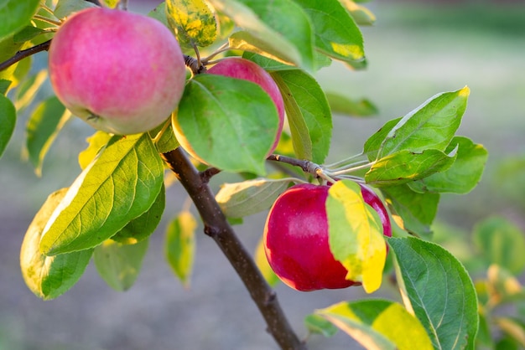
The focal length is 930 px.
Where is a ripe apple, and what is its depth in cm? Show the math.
Location: (117, 69)
Edges: (54, 39), (179, 100)
Size in the image = √((179 - 54)² + (100 - 39)²) = 139 px
Real size ≈ 7.0 cm
Distance = focal length × real size / size in the image = 930 × 7.0 / 139 = 46.8 cm
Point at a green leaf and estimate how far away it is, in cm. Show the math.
Location: (106, 196)
Edges: (47, 254), (154, 146)
Size in the image = √((154 - 47)² + (254 - 146)²) = 152 px
Real size ≈ 8.6 cm
Distance = focal length × real size / size in the image = 930 × 8.6 / 152 = 52.6 cm
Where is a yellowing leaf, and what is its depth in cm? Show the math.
Location: (356, 234)
Edges: (339, 181), (373, 290)
Size in the image = √((373 - 339)² + (290 - 181)²) = 114 px
Real size ≈ 5.9 cm
Distance = focal length × real size / size in the image = 930 × 5.9 / 114 = 48.1 cm
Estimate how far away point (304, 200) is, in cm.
55.5
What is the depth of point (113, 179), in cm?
53.3
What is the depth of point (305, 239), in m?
0.55
